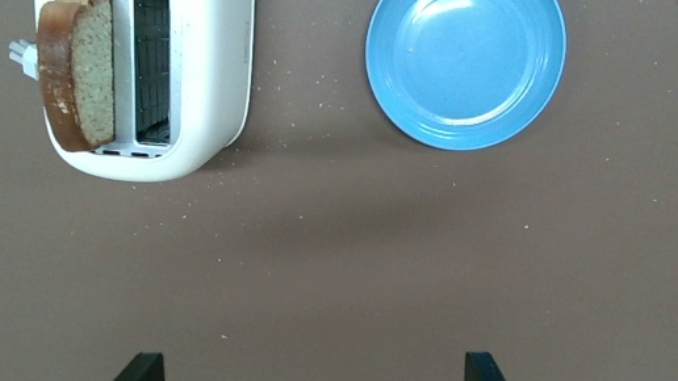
> Is a left pan the correct fix for the blue plate located at <465, 50> being off-centre?
no
> What sign is the brown crust's horizontal offset from centre if leftward counts as positive, positive or negative?
positive
